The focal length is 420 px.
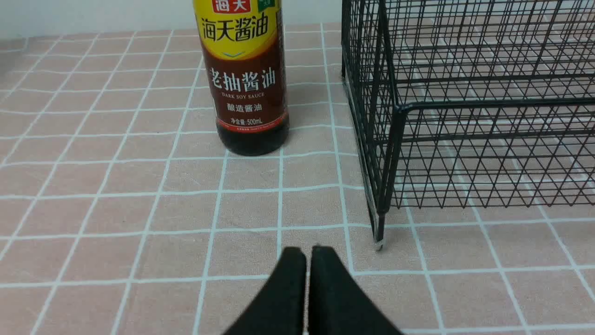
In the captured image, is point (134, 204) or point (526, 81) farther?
point (526, 81)

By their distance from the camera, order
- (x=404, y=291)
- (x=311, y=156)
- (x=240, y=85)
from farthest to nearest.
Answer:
(x=311, y=156)
(x=240, y=85)
(x=404, y=291)

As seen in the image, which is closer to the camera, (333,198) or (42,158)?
(333,198)

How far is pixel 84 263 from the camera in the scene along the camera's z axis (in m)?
0.289

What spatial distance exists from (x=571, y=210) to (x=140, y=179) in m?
0.334

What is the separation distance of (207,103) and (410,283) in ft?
0.887

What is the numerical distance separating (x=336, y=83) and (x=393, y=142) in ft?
0.779

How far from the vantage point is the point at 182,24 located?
1.844 feet

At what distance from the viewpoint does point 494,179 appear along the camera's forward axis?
13.01 inches

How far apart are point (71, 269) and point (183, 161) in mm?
122

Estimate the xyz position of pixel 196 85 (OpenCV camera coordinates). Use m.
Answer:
(-0.111, -0.095, 0.456)

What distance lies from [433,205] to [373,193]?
62 millimetres

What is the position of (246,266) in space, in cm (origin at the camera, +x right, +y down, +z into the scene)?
(-3.6, 6.3, 28.1)

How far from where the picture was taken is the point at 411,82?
1.408 ft

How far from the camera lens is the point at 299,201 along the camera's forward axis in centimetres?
32.4

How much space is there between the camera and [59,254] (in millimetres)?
295

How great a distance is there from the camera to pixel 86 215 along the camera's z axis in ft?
1.054

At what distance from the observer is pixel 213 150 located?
0.374 meters

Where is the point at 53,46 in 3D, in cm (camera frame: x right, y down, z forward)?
(-31.6, -16.3, 54.2)

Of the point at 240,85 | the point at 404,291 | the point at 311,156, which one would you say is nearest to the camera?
the point at 404,291

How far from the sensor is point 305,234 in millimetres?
299

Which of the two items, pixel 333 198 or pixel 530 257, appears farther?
pixel 333 198

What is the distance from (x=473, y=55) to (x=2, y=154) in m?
0.487
